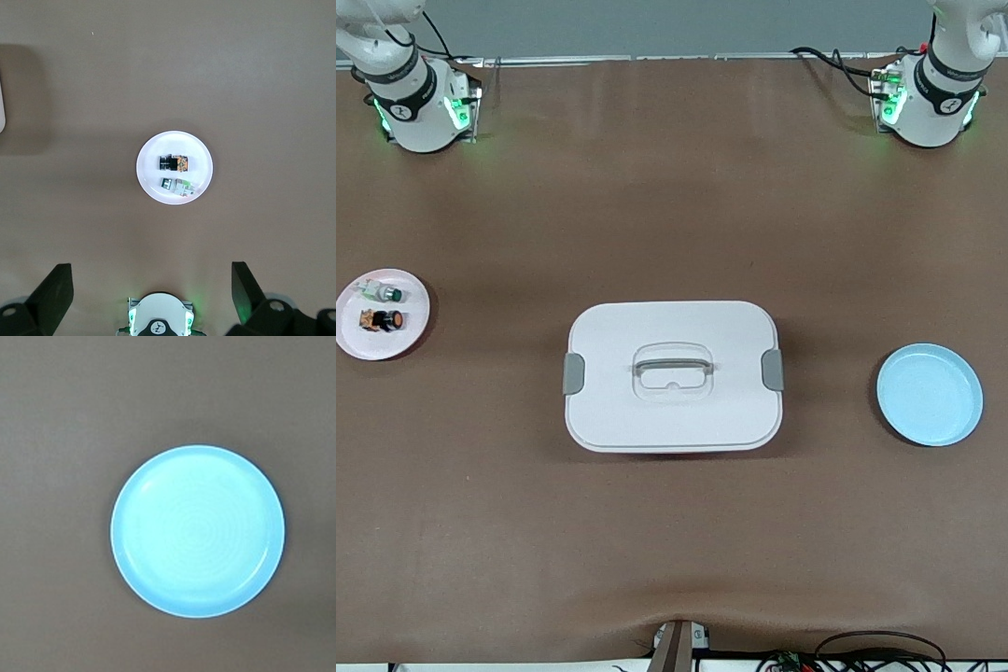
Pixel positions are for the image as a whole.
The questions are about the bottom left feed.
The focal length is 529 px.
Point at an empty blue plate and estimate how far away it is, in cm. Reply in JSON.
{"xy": [197, 531], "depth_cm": 58.2}
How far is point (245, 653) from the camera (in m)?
0.601
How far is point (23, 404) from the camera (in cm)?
57.6
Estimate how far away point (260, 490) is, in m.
0.564
